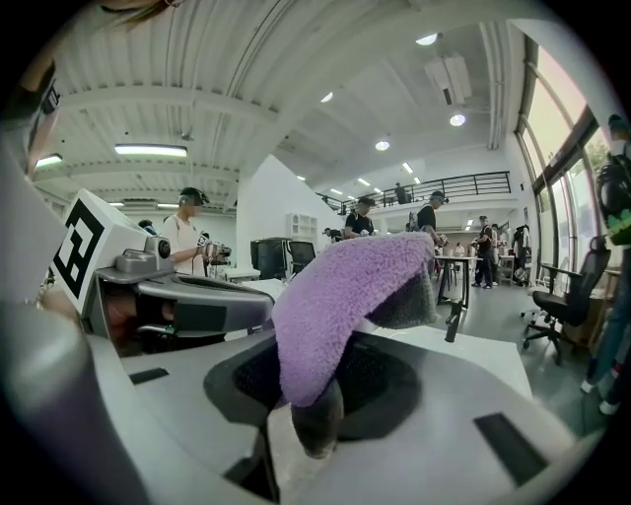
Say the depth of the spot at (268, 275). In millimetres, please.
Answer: Measured from the camera, the spot at (268, 275) is 2479 mm away.
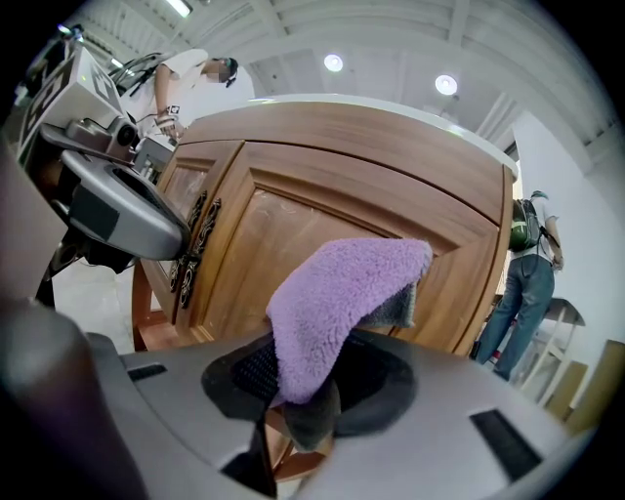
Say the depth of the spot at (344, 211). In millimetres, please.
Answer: Measured from the camera, the spot at (344, 211) is 108 mm away.
